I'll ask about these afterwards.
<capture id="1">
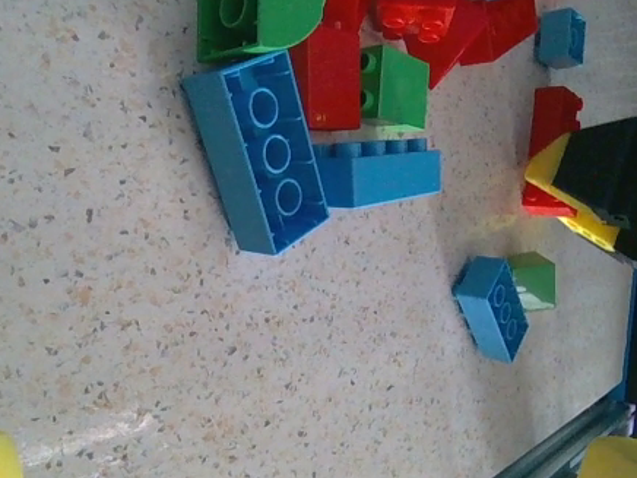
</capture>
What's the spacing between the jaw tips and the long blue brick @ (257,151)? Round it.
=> About 12 cm.
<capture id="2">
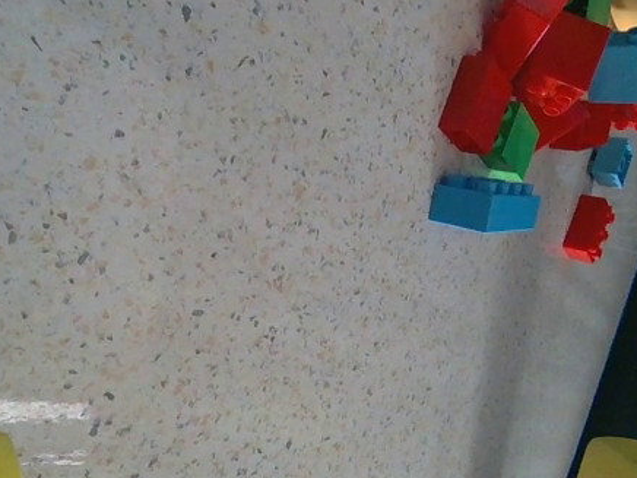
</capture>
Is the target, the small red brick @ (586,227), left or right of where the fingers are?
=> Right.
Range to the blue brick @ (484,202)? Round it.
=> About 27 cm.
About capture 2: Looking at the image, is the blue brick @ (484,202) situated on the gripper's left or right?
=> Right.
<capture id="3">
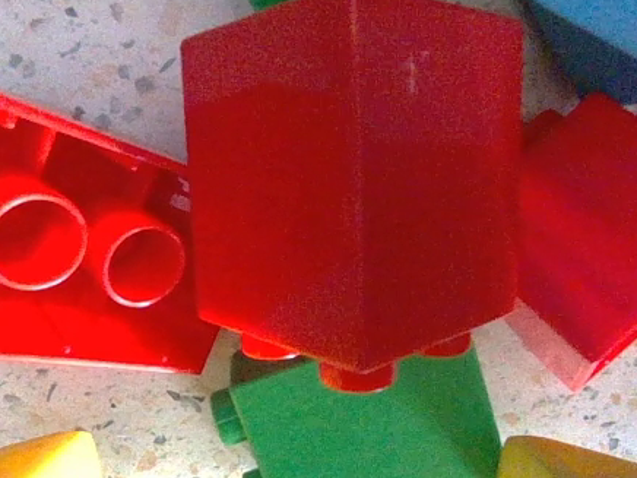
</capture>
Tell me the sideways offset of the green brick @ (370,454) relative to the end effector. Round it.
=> 1 cm to the right.
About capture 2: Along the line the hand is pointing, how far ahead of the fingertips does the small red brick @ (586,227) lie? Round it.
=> About 36 cm.
